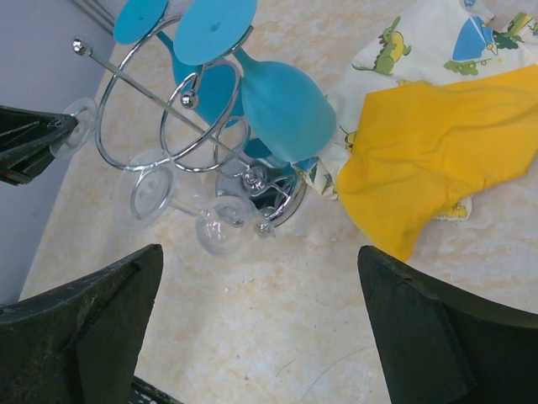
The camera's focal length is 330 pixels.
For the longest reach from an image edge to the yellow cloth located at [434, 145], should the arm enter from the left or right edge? left
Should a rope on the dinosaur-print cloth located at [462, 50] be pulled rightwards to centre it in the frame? no
